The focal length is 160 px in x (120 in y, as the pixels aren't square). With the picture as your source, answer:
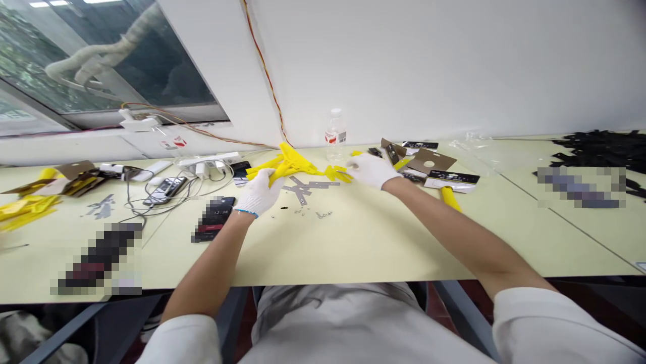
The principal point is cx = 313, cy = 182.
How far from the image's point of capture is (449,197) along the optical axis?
0.435 meters

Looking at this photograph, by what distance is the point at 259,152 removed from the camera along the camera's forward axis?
0.683 m

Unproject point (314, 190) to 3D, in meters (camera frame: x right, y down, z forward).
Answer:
(0.003, 0.032, 0.498)

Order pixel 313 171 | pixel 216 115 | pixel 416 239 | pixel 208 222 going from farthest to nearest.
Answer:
pixel 216 115, pixel 313 171, pixel 208 222, pixel 416 239

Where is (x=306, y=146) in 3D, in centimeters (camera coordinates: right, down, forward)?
(-2.9, -20.8, 69.9)

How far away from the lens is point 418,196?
0.994 feet

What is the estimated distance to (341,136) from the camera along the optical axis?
0.509 meters

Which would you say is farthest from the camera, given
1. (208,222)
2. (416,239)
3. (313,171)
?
(313,171)

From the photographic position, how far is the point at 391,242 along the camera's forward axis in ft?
1.151

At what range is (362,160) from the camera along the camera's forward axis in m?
0.393

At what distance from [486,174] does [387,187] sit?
1.406 ft

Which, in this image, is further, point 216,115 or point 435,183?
point 216,115

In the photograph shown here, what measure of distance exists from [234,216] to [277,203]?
0.170 meters

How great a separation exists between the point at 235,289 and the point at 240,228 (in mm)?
236

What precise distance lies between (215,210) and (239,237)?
192 mm

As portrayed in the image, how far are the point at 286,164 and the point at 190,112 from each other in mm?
596

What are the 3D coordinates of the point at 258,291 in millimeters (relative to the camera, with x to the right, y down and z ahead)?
(-162, 421, 471)

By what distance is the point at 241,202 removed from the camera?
33.4 centimetres

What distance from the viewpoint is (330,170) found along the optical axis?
0.567 meters

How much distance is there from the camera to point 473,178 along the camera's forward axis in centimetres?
44.0

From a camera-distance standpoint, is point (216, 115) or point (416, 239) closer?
point (416, 239)

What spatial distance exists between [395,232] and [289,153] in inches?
13.38
